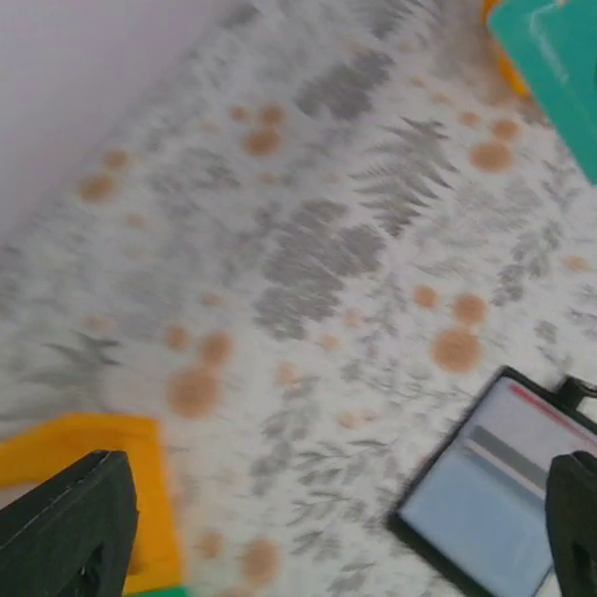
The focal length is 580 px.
Input: The holder @ (504, 483) is fixed in place. Closer to the camera or farther from it: which way does the green card @ (593, 61) have to go to reach it?
Output: Farther.
Input: On the screen, to get to the green card @ (593, 61), which vertical direction does the holder @ (504, 483) need to take?
Output: Up.
Input: Would the holder @ (504, 483) require a move to the left to line up with the stationary gripper? (Y/N)
Output: Y.
Input: Looking across the image horizontally, which side of the green card @ (593, 61) are the gripper fingers on?
Output: Left.
